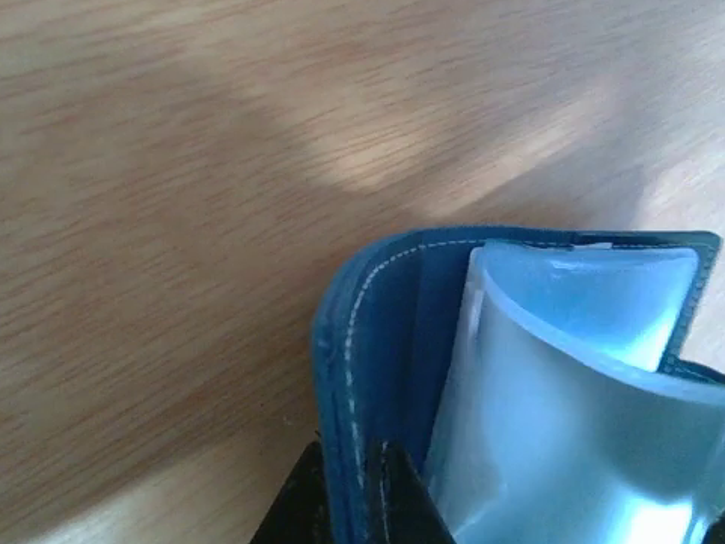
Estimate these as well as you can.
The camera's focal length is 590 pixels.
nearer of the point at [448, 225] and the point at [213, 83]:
the point at [213, 83]
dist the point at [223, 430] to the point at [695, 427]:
7.0 centimetres
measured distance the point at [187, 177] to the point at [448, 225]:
5.3 centimetres
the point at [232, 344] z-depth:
9.0 centimetres
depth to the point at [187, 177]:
7.6 centimetres
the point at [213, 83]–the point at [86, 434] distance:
5.0 centimetres
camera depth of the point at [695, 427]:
8.3 centimetres
